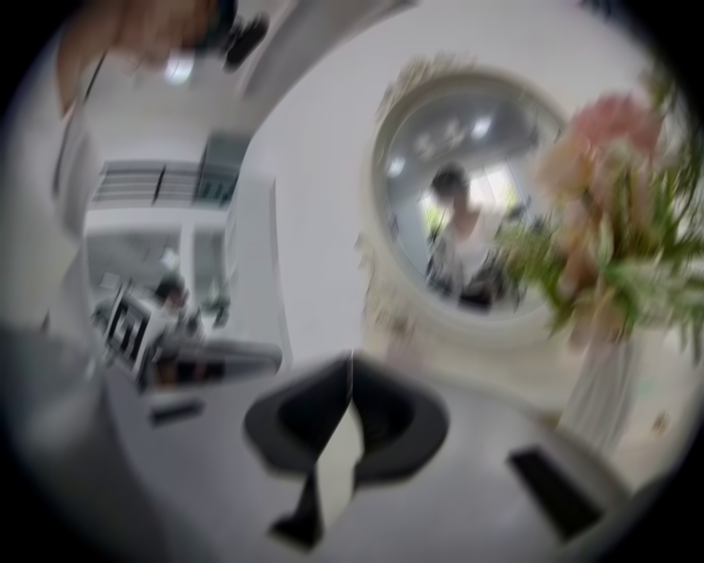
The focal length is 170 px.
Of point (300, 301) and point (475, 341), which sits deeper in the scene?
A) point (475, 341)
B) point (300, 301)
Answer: B
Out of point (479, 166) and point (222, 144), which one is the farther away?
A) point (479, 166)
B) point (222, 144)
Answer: B
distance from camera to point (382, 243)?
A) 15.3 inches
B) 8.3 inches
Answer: A
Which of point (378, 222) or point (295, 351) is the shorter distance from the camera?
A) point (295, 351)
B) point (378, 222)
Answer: B
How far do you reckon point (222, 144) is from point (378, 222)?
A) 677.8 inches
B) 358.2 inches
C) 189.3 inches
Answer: C
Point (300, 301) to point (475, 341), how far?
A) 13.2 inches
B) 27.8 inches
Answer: B
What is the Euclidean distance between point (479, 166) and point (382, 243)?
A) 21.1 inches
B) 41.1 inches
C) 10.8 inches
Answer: C
